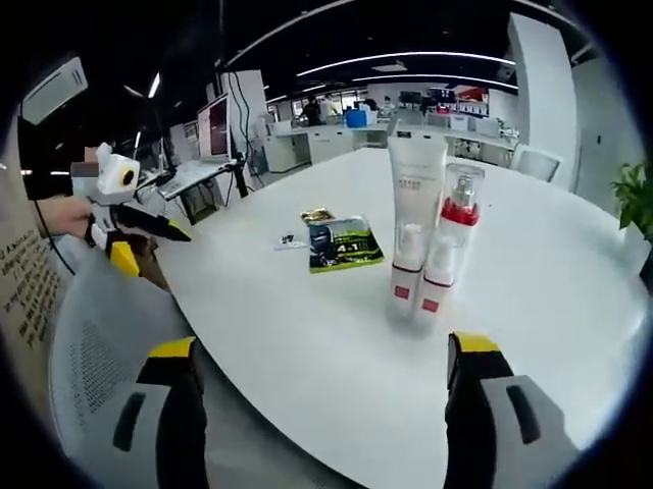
Q: Distance of the spot at (198, 253) from the lens?
(a) 250 mm
(b) 738 mm
(c) 430 mm
A: (c)
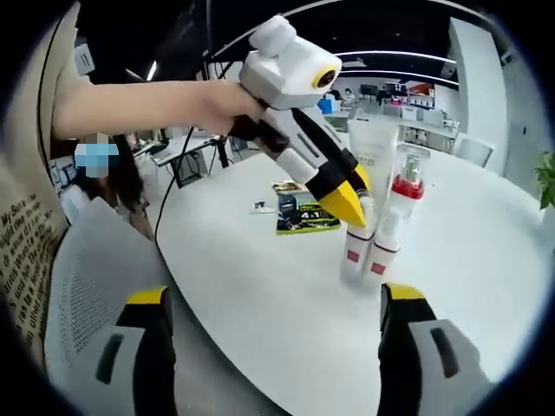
Q: Distance of the spot at (157, 163) from the lens?
(a) 530 mm
(b) 325 mm
(c) 199 mm
(d) 865 mm
A: (a)
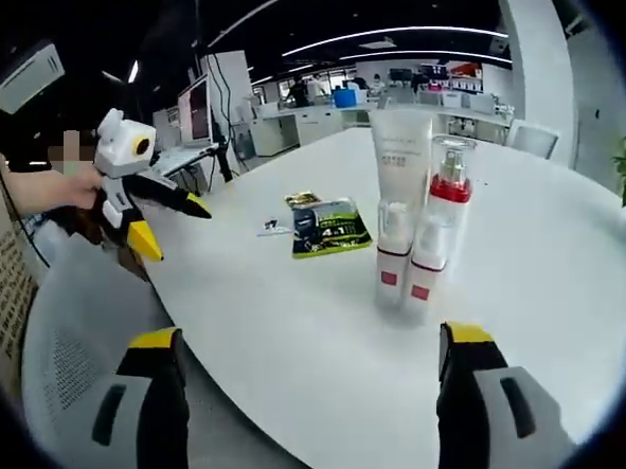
Q: Distance of the spot at (197, 111) from the lens?
(a) 340 mm
(b) 597 mm
A: (b)
